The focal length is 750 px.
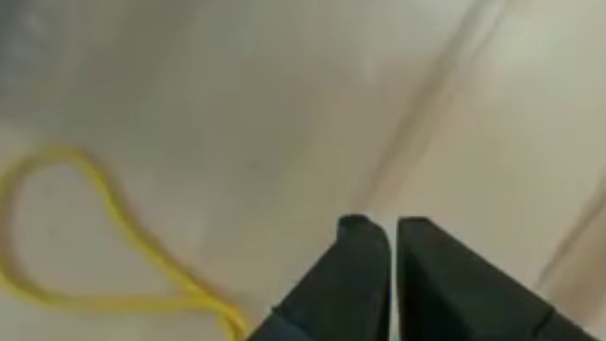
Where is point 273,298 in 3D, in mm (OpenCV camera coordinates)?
(-8, 34, 205)

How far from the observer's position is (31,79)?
19.0 centimetres

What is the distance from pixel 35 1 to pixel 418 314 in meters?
0.139

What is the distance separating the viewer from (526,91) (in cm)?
19.6

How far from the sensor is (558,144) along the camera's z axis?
200 mm

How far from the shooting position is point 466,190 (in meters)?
0.201

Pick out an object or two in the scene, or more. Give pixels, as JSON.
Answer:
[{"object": "yellow rubber band", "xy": [100, 249]}]

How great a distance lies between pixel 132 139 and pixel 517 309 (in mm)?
137

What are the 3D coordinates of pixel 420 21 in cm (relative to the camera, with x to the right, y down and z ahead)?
(3.1, -3.9, 19.1)

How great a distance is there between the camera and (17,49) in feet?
0.617

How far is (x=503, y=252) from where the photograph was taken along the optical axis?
0.206m

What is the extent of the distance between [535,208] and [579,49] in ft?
0.146

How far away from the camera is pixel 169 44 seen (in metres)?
0.189

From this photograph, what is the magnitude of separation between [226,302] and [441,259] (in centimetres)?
12.2

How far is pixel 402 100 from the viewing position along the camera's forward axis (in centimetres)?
19.5
